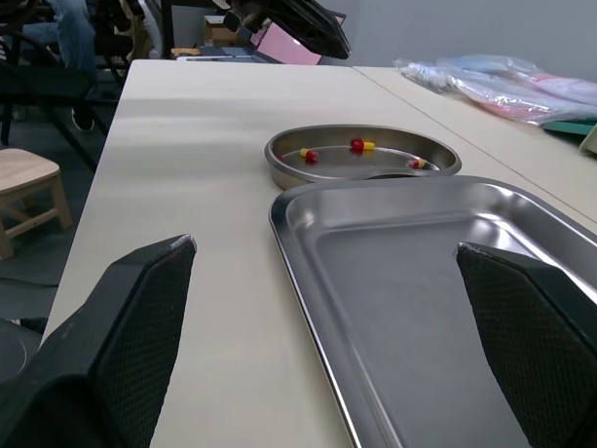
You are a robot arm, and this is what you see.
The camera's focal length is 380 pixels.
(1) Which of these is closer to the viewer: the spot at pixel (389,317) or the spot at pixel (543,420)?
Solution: the spot at pixel (543,420)
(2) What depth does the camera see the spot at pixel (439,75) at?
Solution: 0.638 metres
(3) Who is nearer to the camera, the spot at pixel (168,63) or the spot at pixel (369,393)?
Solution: the spot at pixel (369,393)
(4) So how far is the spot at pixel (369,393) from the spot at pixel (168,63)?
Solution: 0.651 metres
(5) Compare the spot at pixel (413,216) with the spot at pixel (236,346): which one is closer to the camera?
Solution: the spot at pixel (236,346)
